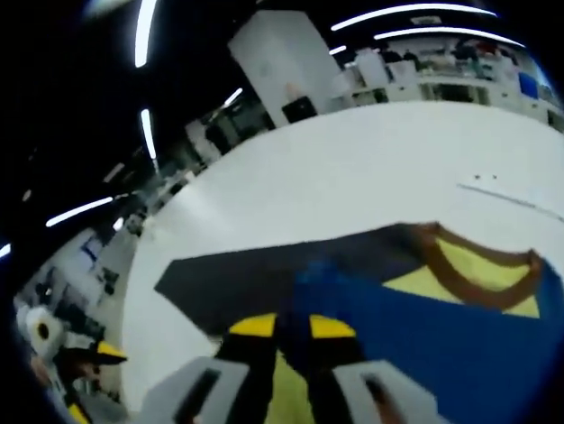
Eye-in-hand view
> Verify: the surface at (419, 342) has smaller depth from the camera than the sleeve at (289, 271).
Yep.
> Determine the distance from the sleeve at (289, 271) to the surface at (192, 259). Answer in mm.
234
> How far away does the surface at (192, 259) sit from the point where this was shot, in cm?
33.6
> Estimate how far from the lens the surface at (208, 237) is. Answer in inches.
14.8
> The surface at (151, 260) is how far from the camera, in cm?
47.6
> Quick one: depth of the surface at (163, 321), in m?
0.226
